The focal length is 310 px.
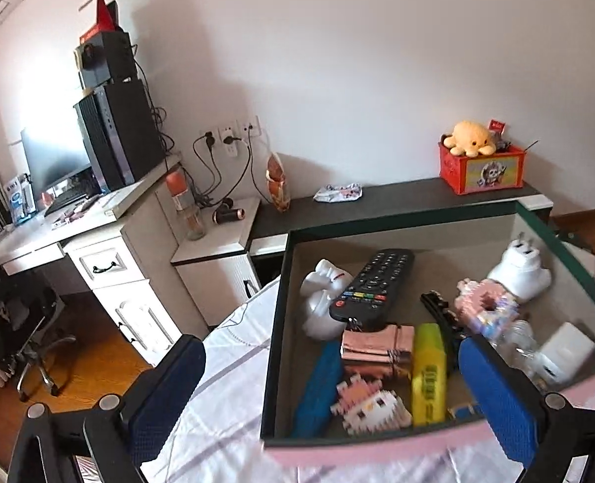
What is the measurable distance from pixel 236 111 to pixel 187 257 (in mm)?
598

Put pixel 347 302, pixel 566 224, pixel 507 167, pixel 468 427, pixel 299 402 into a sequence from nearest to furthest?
pixel 468 427
pixel 299 402
pixel 347 302
pixel 507 167
pixel 566 224

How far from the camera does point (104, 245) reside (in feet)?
2.696

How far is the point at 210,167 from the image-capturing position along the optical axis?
1246 mm

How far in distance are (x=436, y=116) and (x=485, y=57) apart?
373mm

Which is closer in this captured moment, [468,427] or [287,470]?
[468,427]

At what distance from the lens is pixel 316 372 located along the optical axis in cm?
22.9

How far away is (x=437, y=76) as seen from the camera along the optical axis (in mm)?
1015

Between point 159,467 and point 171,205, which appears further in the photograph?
point 171,205

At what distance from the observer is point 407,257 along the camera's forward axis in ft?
1.012

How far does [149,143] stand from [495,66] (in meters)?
1.459

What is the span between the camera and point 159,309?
966 mm

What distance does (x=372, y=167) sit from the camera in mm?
1239

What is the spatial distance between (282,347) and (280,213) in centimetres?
101.5

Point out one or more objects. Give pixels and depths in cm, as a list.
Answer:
- black remote control (371, 286): 25.1 cm
- shallow open box (283, 318): 24.4 cm
- yellow highlighter (429, 373): 19.7 cm
- white figurine (319, 298): 25.3 cm

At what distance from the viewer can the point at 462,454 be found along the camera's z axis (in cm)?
14.9

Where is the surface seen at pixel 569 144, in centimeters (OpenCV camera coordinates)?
(140.7, -53.3, 106.9)

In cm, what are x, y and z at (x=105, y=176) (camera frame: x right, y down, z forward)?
(-68.7, -23.0, 91.9)
